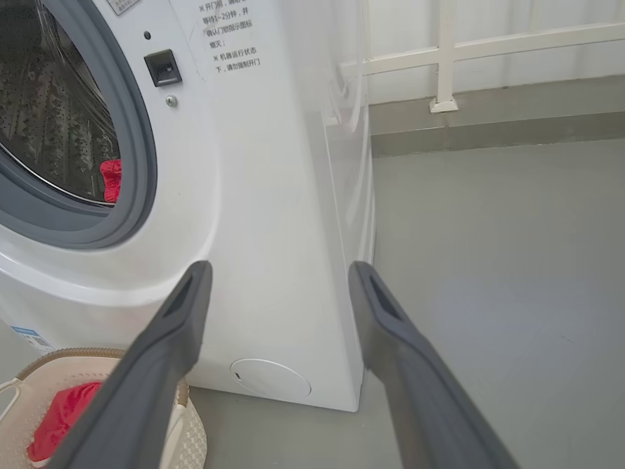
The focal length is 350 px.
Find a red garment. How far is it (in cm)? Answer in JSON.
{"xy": [112, 169], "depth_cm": 42.3}
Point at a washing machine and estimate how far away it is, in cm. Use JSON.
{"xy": [124, 136], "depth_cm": 27.8}
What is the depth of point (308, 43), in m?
0.219
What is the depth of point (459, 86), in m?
0.978
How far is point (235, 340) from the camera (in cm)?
39.8
